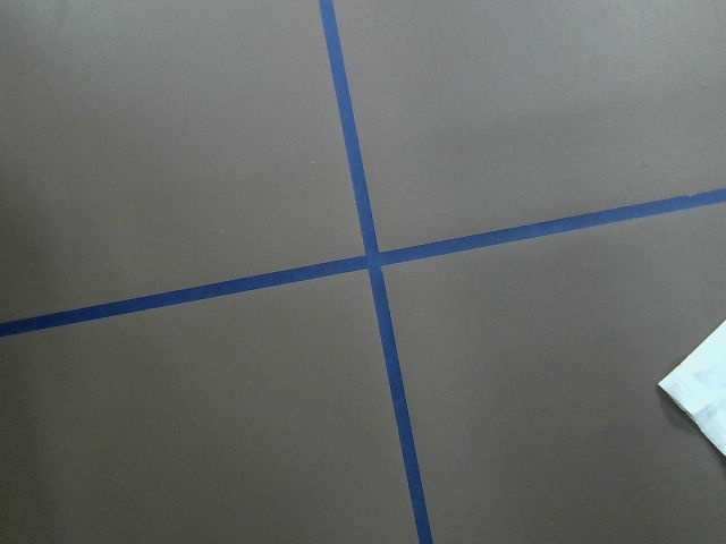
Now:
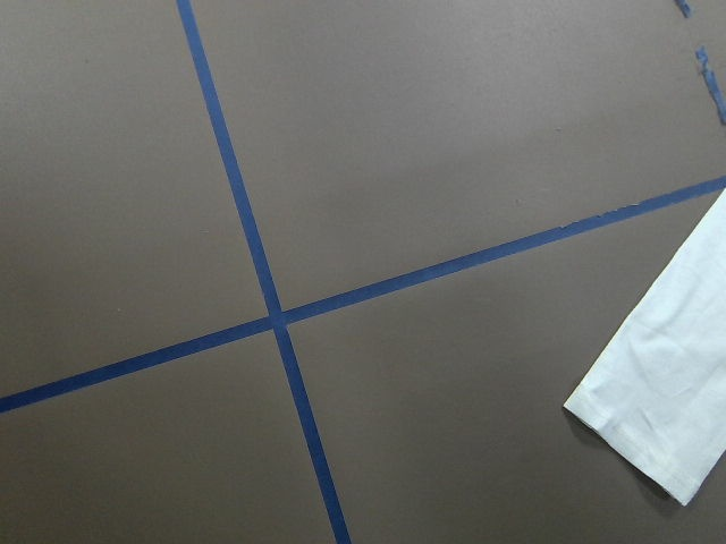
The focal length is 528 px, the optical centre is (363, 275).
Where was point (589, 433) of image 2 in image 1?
[681, 416]
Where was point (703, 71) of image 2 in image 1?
out of view
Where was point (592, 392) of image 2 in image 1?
[692, 375]
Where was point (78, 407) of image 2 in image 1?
[177, 321]
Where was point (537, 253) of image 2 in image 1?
[656, 221]
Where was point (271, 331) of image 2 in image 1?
[366, 270]
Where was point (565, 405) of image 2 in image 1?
[660, 383]
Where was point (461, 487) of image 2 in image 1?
[537, 449]
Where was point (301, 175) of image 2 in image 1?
[413, 111]
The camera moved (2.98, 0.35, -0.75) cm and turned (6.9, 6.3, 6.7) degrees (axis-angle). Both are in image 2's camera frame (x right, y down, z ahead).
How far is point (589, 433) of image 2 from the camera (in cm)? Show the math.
Match in image 1: (681, 416)
Lens distortion: small
With the camera's turn undone = (681, 416) rotated by (-6.9, -6.3, -6.7) degrees = (633, 441)
Parallax in x = 633 - 589 = 44 px
Pixels from centre = 633 - 363 = 270 px
Depth = (focal length × move right - pixels from centre × move ahead) / parallax = (528 × 2.98 - 270 × (-0.75)) / 44 = (1573.44 - (-202.5)) / 44 = 1775.94 / 44 = 40.4 cm
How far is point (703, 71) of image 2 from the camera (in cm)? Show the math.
Match in image 1: out of view, so can't triangulate
Estimated depth ≈ 44.2 cm
